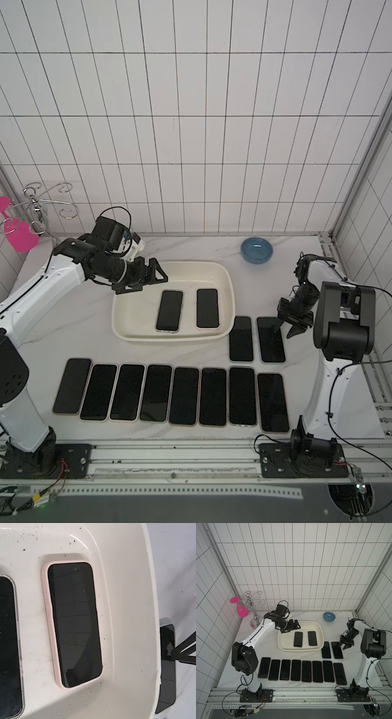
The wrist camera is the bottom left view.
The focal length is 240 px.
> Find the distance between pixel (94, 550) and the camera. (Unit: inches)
13.2
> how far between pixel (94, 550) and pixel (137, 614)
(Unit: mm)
98
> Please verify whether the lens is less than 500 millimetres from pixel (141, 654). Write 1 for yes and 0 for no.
1
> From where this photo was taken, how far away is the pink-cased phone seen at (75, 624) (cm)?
31.0
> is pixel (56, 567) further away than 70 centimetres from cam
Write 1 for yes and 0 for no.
0
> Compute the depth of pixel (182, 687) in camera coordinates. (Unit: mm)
527
